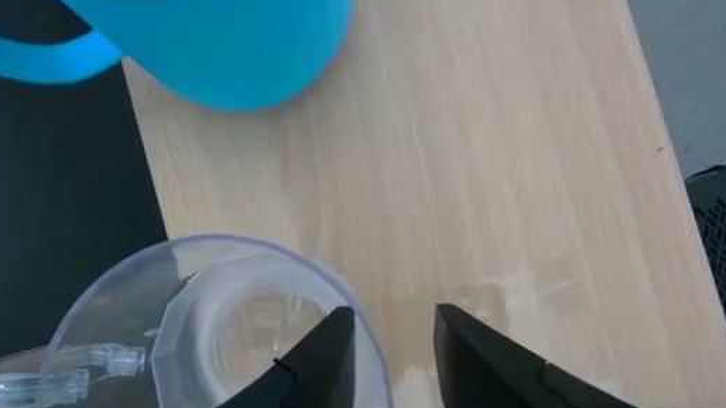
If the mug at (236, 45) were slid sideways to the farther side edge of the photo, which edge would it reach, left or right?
right
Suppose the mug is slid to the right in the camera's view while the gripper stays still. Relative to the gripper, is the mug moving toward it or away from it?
toward it
